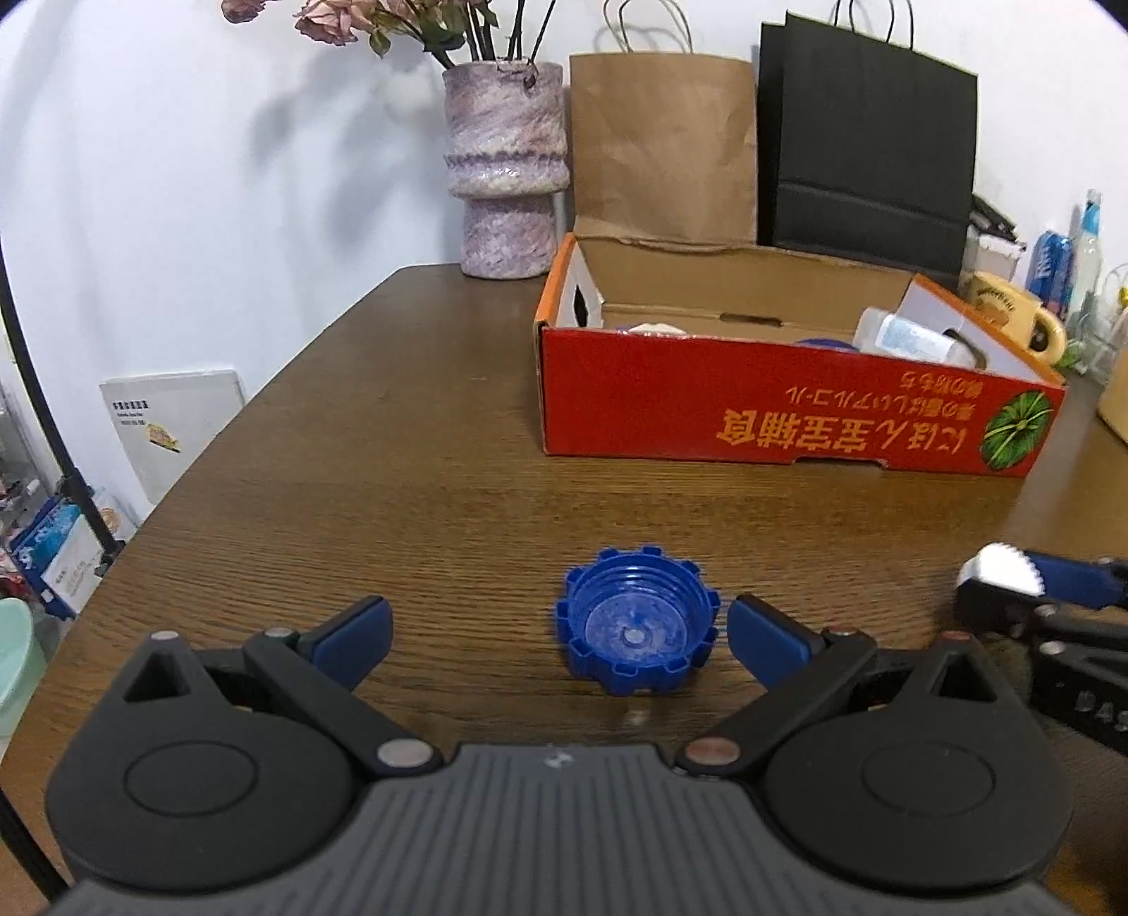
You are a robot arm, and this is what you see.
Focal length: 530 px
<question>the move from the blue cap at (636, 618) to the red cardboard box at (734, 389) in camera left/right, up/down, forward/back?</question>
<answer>Right by 5.6 centimetres / up by 8.9 centimetres / forward by 6.5 centimetres</answer>
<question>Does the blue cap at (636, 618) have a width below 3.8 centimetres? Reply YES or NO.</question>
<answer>NO</answer>
